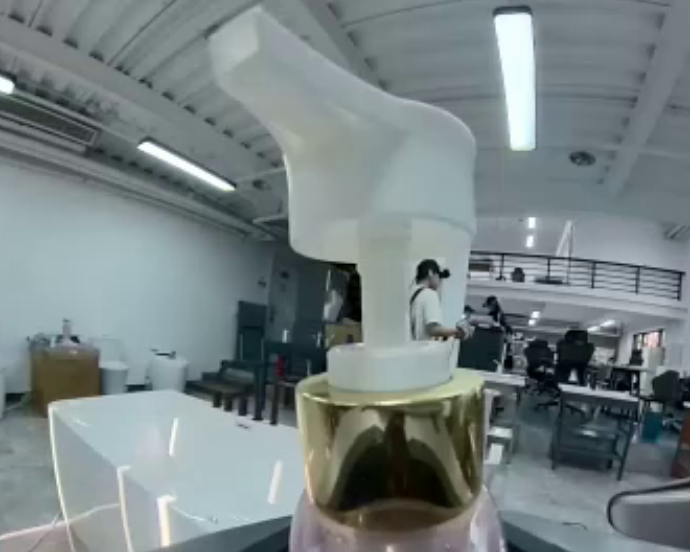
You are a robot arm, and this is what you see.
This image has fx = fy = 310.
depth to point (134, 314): 383.0 cm.
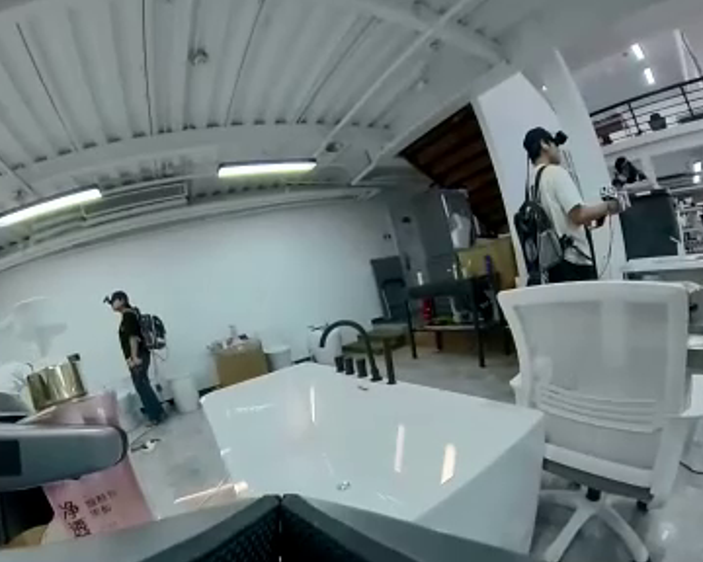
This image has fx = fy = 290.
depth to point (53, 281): 275.6 cm.
